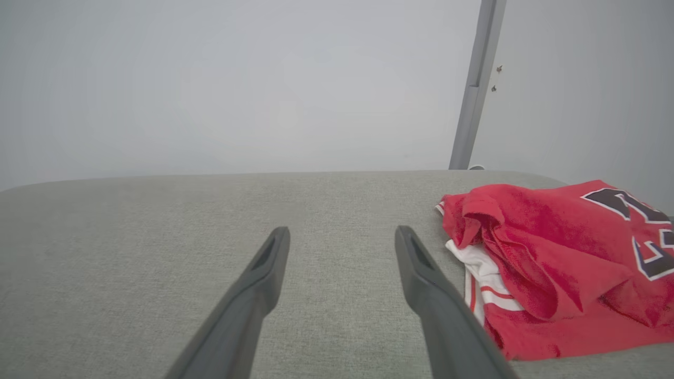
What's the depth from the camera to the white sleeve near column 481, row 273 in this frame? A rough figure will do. It's about 21 centimetres away.
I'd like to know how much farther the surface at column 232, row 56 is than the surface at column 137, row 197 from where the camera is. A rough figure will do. I'd say 11 centimetres.
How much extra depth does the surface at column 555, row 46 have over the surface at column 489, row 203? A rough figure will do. That's about 32 centimetres.
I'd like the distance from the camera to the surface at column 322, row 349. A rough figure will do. I'd estimate 18 centimetres.
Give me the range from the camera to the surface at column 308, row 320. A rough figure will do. The camera is 20 centimetres from the surface at column 308, row 320.
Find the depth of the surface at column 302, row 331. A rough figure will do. It's about 19 centimetres away.
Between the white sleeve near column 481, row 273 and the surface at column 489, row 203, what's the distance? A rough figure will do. It comes to 6 centimetres.
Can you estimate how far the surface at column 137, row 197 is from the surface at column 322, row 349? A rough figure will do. Approximately 36 centimetres.
